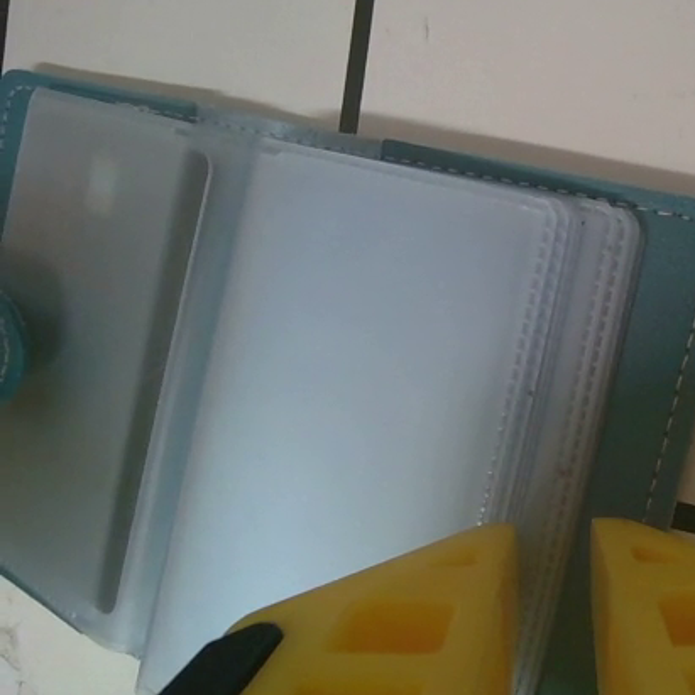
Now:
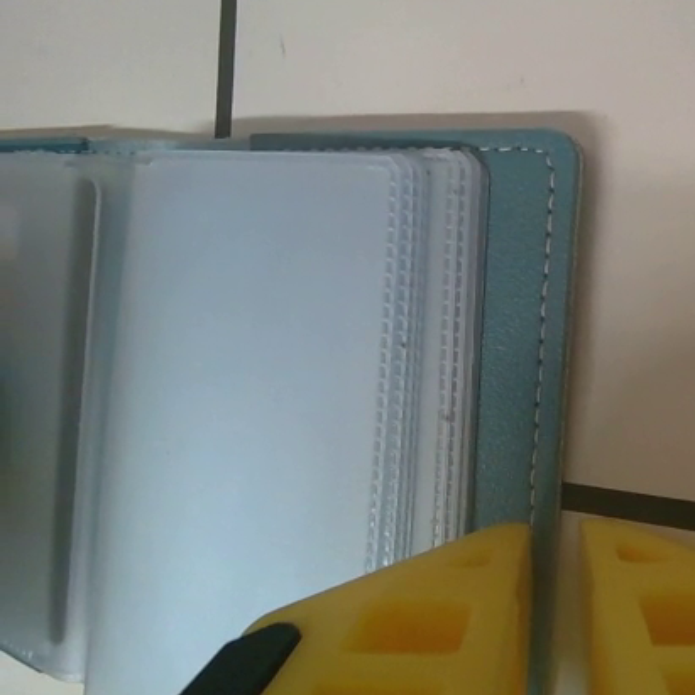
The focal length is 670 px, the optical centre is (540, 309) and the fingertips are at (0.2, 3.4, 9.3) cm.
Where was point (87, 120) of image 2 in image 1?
[194, 81]
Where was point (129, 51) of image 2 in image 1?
[248, 20]
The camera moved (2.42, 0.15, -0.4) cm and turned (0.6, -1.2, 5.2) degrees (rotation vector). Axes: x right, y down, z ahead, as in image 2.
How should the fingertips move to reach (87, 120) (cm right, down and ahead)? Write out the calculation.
In image 1: (194, 81)
Lens distortion: small
With the camera's turn undone = (194, 81) rotated by (-0.6, 1.2, -5.2) degrees = (194, 122)
Parallax in x = 194 - 87 = 107 px
Pixels from centre = 194 - 540 = -346 px
Depth = (focal length × move right - pixels from centre × move ahead) / parallax = (670 × 2.42 - (-346) × (-0.4)) / 107 = (1621.4 - 138.4) / 107 = 1483 / 107 = 13.9 cm
Right of the camera ≈ -9.6 cm
Down from the camera ≈ -3.9 cm
From the fingertips = (right, down, depth) - fingertips = (-9.6, -3.9, 13.9) - (0.2, 3.4, 9.3) = (-9.8, -7.3, 4.6) cm
Between the fingers? no
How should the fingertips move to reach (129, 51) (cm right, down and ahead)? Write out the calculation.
In image 1: (248, 20)
Lens distortion: small
With the camera's turn undone = (248, 20) rotated by (-0.6, 1.2, -5.2) degrees = (241, 57)
Parallax in x = 241 - 129 = 112 px
Pixels from centre = 241 - 540 = -299 px
Depth = (focal length × move right - pixels from centre × move ahead) / parallax = (670 × 2.42 - (-299) × (-0.4)) / 112 = (1621.4 - 119.6) / 112 = 1501.8 / 112 = 13.4 cm
Right of the camera = (x - centre x) × depth / focal length = (129 - 540) × 13.4 / 670 = -8.2 cm
Down from the camera = (y - centre y) × depth / focal length = (51 - 309) × 13.4 / 670 = -5.2 cm
From the fingertips = (right, down, depth) - fingertips = (-8.2, -5.2, 13.4) - (0.2, 3.4, 9.3) = (-8.4, -8.6, 4.1) cm
Between the fingers? no
